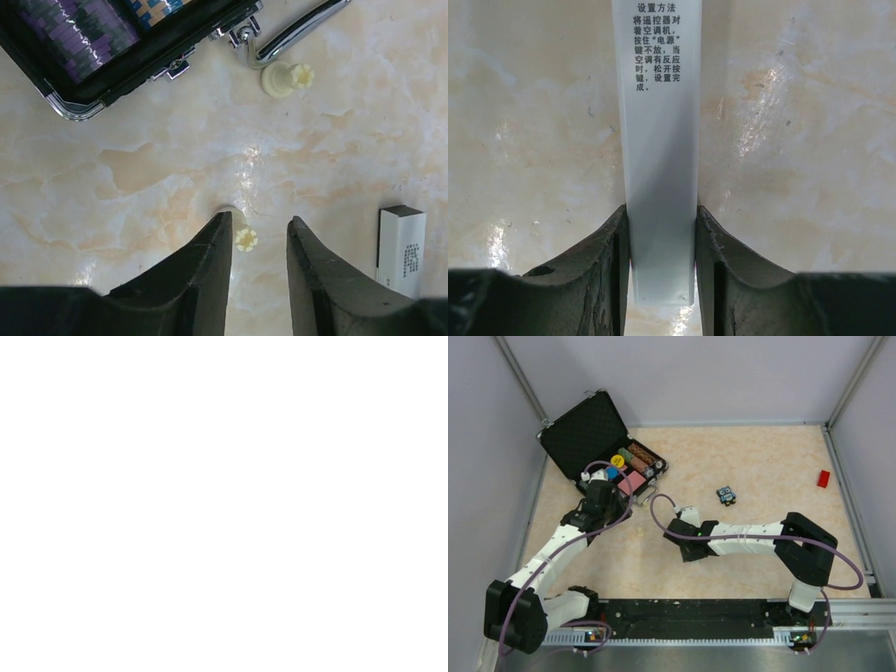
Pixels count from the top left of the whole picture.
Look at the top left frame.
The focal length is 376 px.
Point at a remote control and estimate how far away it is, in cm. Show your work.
Pixel: (401, 250)
Opposite edges: (378, 248), (423, 252)
Apparent span = √((423 − 378)² + (252 − 248)²) = 45 px
True span ≈ 3.5 cm
Depth = focal length × true span ÷ apparent span = 376 × 3.5 ÷ 45 = 29.2 cm
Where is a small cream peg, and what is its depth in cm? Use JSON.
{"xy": [245, 238], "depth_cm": 22.6}
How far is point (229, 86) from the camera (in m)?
0.24
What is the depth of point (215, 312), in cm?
10.1
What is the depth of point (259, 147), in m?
0.26
